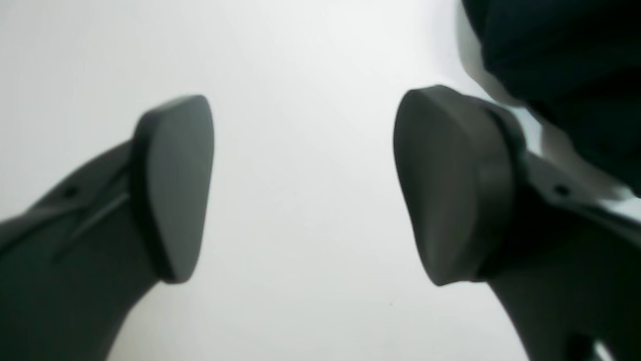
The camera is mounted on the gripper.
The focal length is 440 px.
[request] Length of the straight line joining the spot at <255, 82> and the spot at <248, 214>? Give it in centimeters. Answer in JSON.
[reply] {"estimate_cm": 8.6}
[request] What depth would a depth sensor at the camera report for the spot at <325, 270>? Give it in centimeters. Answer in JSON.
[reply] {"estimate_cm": 21.7}
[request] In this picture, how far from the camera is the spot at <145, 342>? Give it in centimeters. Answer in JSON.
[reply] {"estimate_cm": 22.0}
